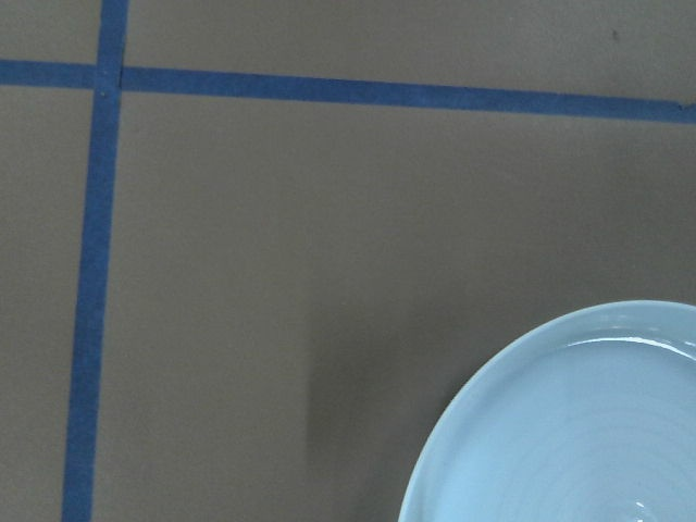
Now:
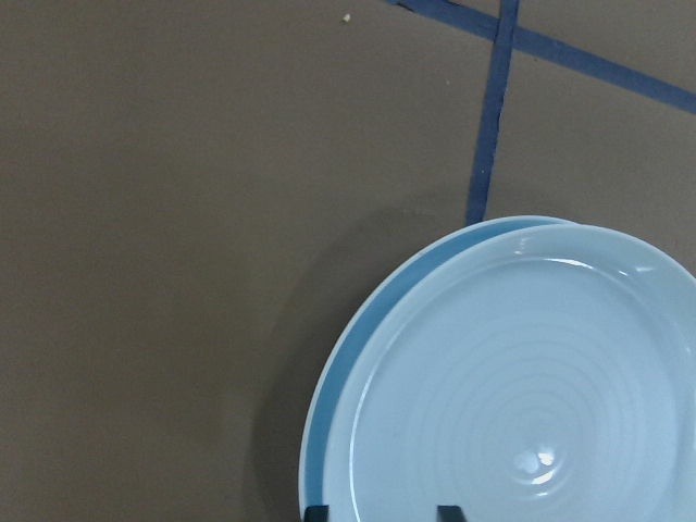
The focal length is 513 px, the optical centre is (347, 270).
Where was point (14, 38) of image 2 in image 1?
[671, 226]
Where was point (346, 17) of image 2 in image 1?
out of view
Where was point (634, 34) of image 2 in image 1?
out of view
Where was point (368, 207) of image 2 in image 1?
out of view
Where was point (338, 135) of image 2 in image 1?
out of view
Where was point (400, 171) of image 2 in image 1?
out of view
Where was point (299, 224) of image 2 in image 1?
out of view
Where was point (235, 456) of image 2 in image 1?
out of view
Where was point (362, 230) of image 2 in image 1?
out of view
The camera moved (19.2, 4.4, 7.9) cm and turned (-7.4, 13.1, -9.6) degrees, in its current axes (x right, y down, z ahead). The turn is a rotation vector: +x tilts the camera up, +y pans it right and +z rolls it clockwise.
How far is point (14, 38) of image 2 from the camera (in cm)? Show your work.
In image 1: (671, 226)
Lens distortion: small
Corrected for the turn = (671, 226) rotated by (7.4, -13.1, 9.6) degrees = (536, 207)
Shift in x = 536 - 14 = 522 px
Pixels from centre = 536 - 347 = 189 px
Depth = (focal length * move right - pixels from centre * move ahead) / shift = (513 * 19.2 - 189 * 7.9) / 522 = (9849.6 - 1493.1) / 522 = 8356.5 / 522 = 16.0 cm
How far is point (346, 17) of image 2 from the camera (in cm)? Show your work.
In image 1: out of view, so can't triangulate
Depth: about 19.3 cm
